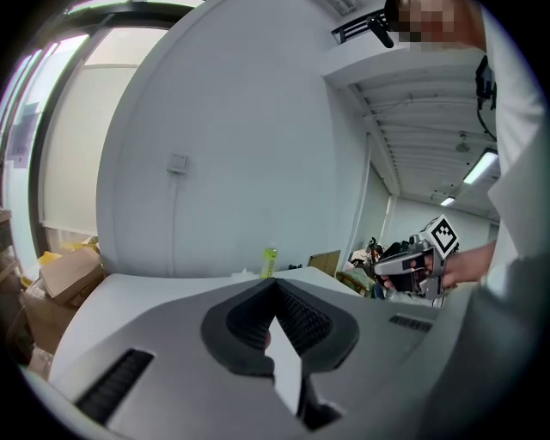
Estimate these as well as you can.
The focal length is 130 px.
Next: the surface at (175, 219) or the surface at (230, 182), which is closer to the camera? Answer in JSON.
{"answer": "surface at (175, 219)"}

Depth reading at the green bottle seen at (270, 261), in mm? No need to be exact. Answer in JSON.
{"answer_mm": 570}

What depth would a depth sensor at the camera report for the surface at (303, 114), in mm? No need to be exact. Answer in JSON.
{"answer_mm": 760}

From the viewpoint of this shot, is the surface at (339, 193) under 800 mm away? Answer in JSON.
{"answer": false}

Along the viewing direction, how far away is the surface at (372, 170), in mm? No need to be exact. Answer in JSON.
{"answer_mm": 2318}

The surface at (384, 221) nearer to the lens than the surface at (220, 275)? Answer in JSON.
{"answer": false}

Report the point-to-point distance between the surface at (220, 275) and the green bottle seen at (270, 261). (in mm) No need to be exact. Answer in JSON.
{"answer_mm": 330}

